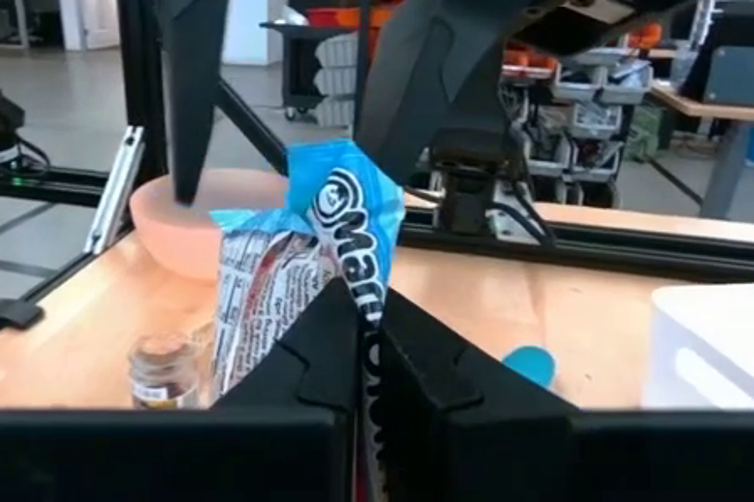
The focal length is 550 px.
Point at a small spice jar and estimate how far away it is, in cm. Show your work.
Position in the image: (165, 375)
Endpoints: (130, 371), (197, 371)
Size in the image = 197 - 130 = 67 px
Physical size ≈ 3.9 cm
Depth = focal length · physical size / size in the image = 550 · 3.9 / 67 = 32.0 cm
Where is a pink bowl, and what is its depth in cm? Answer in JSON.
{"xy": [180, 235], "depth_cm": 47.5}
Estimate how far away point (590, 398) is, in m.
0.37
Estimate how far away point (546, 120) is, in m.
2.10
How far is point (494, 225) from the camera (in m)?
0.58
